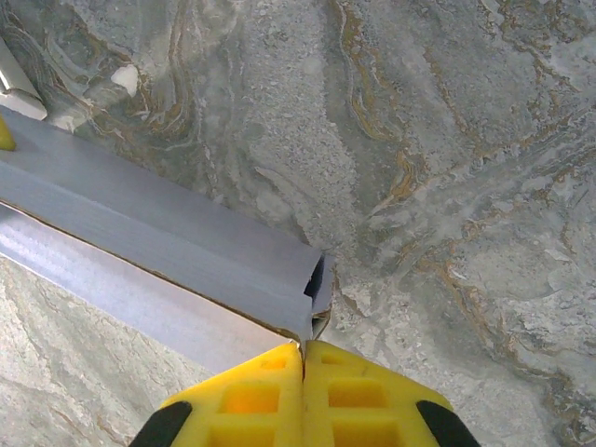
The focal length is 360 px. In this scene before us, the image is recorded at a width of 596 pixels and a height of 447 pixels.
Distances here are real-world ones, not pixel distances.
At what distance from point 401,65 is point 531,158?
96 mm

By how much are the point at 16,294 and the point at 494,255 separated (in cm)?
33.5

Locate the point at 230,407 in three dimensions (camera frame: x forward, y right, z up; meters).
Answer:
(0.070, -0.013, -0.036)

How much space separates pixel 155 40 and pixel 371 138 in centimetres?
15.9

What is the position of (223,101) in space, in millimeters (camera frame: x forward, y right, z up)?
(239, -50, 81)

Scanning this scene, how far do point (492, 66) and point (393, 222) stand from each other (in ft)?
0.36

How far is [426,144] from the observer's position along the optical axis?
22.4 cm

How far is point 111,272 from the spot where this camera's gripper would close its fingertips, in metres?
0.06

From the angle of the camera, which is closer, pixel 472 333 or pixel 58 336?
pixel 472 333

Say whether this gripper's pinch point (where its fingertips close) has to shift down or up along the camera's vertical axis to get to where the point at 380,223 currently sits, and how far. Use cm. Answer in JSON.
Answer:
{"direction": "up", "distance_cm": 3.5}

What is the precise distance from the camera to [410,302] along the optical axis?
23.0cm

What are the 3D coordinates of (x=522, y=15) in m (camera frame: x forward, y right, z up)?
(0.213, 0.132, 0.123)

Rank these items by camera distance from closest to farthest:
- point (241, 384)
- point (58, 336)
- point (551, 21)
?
1. point (241, 384)
2. point (551, 21)
3. point (58, 336)

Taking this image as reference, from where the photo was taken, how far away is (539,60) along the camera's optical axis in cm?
21.3

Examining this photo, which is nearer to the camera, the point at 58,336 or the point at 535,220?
the point at 535,220

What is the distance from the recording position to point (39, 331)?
267 mm

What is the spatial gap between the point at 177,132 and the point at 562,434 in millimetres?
312

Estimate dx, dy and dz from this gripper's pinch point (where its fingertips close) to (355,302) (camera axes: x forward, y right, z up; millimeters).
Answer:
(142, 35, -15)

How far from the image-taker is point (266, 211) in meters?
0.24

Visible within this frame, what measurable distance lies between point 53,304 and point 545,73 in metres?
0.36

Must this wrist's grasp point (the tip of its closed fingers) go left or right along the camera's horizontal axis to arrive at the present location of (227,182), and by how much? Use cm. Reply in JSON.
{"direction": "left", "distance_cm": 4.9}

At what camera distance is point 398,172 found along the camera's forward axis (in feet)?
0.75

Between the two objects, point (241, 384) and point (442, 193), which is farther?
point (442, 193)

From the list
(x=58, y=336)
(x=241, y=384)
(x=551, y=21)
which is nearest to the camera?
(x=241, y=384)

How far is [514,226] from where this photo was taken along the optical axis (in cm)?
22.0

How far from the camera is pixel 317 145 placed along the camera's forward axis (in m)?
0.23

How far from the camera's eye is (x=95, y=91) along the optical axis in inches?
9.88
